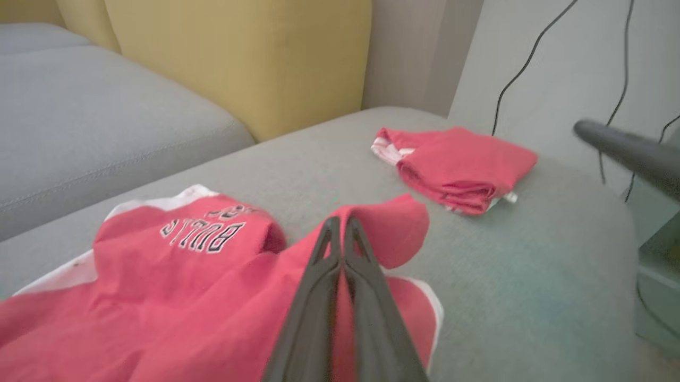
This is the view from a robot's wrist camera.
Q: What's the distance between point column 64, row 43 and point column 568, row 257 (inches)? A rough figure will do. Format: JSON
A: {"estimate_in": 73}
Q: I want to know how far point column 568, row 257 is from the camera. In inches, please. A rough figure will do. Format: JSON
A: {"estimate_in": 10}
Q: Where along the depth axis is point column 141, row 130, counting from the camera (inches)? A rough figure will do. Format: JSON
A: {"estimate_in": 18}
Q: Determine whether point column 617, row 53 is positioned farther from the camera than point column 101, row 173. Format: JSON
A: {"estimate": true}
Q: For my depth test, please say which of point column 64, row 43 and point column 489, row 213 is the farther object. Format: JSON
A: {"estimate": "point column 64, row 43"}
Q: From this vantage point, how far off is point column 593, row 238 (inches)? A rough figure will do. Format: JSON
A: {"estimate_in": 11}
